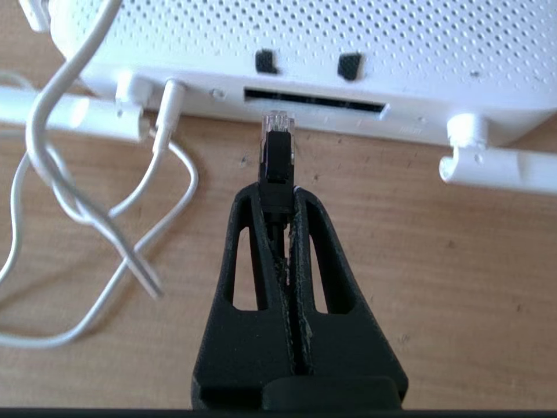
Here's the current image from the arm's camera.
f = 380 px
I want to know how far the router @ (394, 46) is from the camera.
14.5 centimeters.

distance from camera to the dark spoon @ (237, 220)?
The camera can't see the dark spoon from here.

